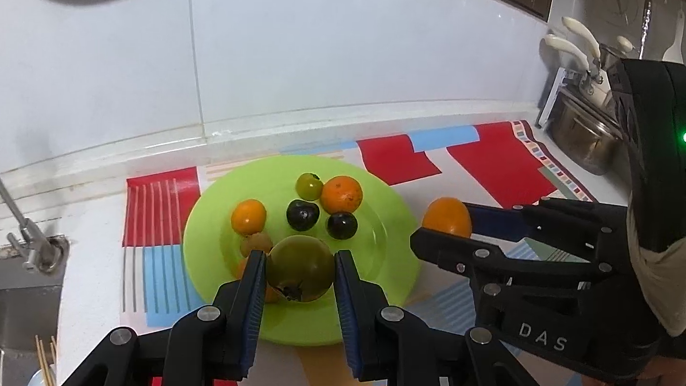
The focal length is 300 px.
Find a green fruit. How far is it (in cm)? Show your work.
Pixel: (301, 265)
Opposite edges: (266, 268), (334, 268)
Size in the image = 334 - 266 = 68 px
Real size ≈ 2.6 cm
Depth = focal length × real size / size in the image = 300 × 2.6 / 68 = 11.5 cm
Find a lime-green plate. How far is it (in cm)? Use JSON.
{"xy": [385, 259], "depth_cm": 25.1}
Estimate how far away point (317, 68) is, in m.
0.32
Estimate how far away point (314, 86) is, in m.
0.33
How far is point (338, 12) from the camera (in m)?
0.28
